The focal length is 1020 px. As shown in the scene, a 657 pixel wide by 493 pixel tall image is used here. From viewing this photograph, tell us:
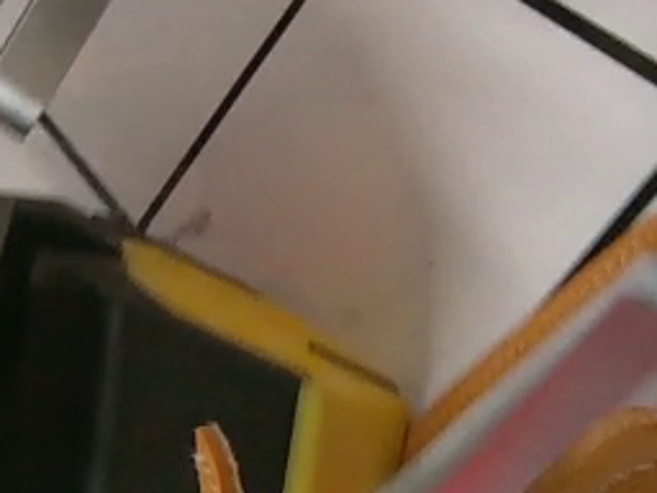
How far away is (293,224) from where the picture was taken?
9.09 inches

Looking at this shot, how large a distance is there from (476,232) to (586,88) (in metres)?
0.034

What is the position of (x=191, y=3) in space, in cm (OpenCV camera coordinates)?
(-3.7, -6.4, 26.9)

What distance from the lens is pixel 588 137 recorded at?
0.195m

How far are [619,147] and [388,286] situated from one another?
0.173 feet

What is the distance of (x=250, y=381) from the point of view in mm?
161

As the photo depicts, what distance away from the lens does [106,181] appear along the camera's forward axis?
273mm

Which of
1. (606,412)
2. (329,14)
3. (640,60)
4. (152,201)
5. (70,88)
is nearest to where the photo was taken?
(606,412)

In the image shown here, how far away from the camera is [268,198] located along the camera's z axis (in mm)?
237

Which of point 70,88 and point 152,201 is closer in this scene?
point 152,201

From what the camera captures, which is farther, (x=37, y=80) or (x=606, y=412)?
(x=606, y=412)

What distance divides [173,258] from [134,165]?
7.3cm

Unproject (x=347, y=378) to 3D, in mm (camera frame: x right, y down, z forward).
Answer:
(3, 24, 185)

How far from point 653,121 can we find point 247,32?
0.107 m

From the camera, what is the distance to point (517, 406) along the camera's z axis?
0.180 metres

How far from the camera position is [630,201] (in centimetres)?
18.7

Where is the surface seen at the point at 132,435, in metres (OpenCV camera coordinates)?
(-0.031, 0.030, 0.158)

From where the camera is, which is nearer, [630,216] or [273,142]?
[630,216]

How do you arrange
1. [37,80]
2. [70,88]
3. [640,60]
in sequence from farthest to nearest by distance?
1. [70,88]
2. [640,60]
3. [37,80]

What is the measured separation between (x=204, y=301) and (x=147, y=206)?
0.089 meters

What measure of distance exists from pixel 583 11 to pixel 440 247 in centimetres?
5.3

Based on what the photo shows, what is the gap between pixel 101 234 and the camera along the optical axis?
0.184 m

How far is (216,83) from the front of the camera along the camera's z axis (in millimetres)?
256
